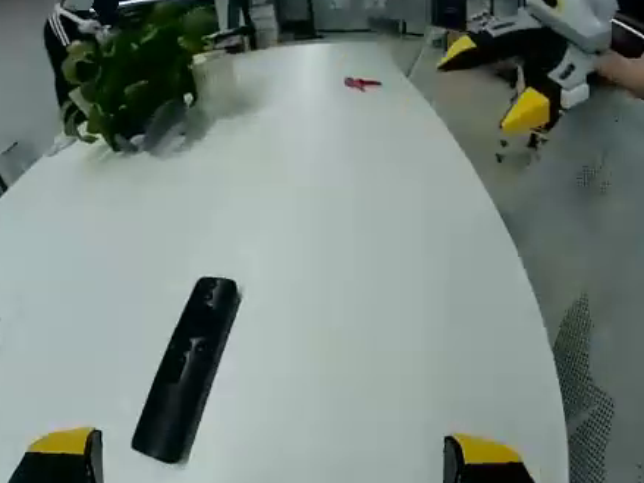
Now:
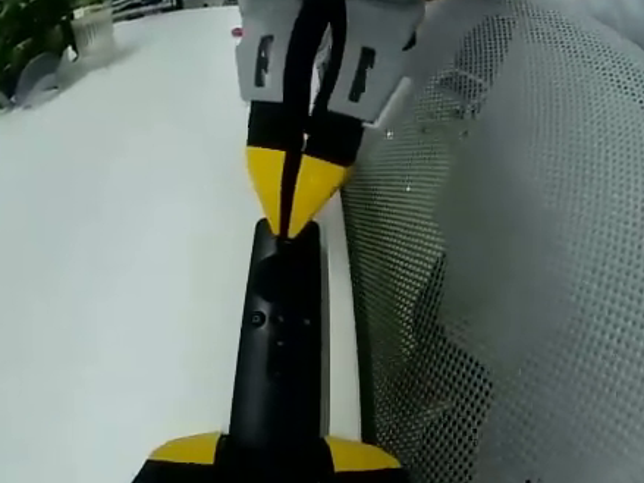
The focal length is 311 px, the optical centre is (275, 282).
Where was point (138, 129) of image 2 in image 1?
[333, 195]
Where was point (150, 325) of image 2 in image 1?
[435, 385]
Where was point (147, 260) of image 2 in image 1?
[415, 332]
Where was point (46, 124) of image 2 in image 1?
[202, 175]
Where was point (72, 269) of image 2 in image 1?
[343, 342]
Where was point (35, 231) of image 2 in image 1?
[272, 301]
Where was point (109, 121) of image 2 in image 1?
[290, 181]
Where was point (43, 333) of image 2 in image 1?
[332, 405]
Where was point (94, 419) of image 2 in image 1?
[405, 466]
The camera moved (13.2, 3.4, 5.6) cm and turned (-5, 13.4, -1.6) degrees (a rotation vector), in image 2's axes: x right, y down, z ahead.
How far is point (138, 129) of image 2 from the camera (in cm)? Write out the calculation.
Same point in image 1: (333, 195)
Lens distortion: too large to triangulate
Depth by eye ≈ 27.1 cm
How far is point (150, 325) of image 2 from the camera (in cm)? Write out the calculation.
Same point in image 1: (435, 385)
Lens distortion: too large to triangulate
Depth by eye ≈ 16.0 cm
